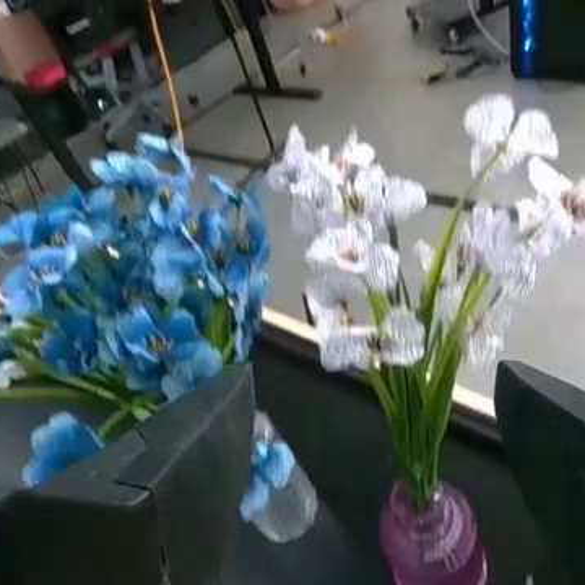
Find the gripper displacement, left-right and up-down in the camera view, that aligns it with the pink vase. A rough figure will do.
Right: 4 cm and down: 19 cm
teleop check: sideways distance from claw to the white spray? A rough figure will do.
Right: 3 cm
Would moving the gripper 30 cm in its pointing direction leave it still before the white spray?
No
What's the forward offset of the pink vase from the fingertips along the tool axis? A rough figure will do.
14 cm
